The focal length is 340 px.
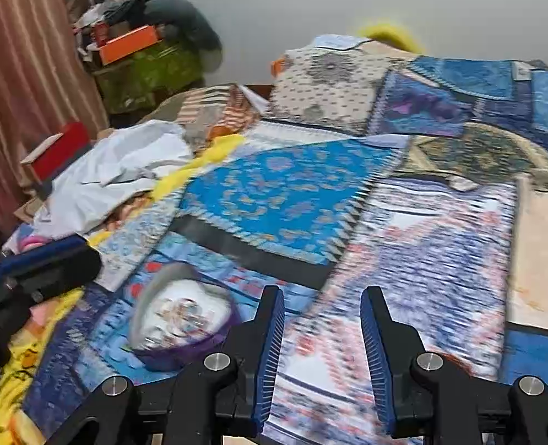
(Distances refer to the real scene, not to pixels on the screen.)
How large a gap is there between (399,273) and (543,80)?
68.8 centimetres

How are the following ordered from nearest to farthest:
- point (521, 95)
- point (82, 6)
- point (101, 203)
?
point (521, 95) < point (101, 203) < point (82, 6)

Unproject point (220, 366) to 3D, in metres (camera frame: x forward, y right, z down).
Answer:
(0.078, -0.014, 0.035)

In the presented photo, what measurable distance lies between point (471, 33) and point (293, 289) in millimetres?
1383

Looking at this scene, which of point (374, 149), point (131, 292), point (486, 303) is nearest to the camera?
point (486, 303)

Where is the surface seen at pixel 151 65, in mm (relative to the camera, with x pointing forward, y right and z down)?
(1429, -605, -733)

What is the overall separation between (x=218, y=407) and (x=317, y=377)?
0.15m

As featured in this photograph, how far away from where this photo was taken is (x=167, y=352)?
24.5cm

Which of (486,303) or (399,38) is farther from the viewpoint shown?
(399,38)

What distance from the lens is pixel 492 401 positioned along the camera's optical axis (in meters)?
0.06

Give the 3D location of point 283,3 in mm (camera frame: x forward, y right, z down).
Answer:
(1353, 17, -1016)

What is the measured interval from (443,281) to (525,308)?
7.2 cm

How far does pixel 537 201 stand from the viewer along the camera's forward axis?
0.951ft

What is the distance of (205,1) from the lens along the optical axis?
1.50m

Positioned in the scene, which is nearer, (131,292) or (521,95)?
(131,292)

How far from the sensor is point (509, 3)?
2.937 ft

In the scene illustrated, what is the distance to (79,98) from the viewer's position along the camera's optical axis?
154.3 cm

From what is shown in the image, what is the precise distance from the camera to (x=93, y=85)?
156.3 cm

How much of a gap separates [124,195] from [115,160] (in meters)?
0.17

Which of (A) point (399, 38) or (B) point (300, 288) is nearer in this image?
(B) point (300, 288)

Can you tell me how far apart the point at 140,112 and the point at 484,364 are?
5.771 ft

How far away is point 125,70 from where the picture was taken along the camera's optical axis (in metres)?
1.42

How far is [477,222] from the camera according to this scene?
25.7 cm
